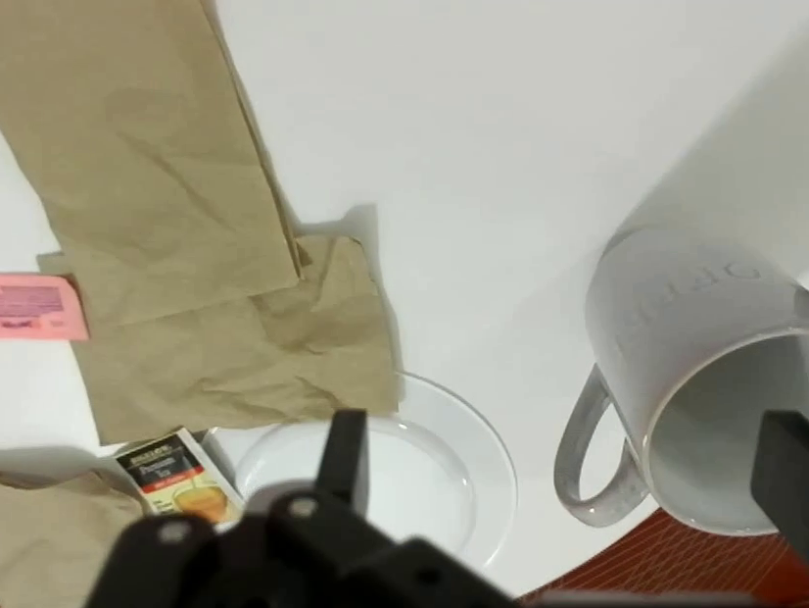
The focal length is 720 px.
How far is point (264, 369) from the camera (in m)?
0.355
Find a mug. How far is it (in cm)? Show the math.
Pixel: (675, 295)
Edges: (669, 514), (785, 274)
Size in the image = sqrt((785 - 669)^2 + (514 - 274)^2) = 267 px
Physical size: about 9.6 cm
Depth = focal length * physical size / size in the image = 720 * 9.6 / 267 = 25.9 cm
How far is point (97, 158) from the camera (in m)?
0.310
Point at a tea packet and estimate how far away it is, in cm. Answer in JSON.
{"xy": [180, 475], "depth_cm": 38.5}
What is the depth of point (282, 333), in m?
0.346
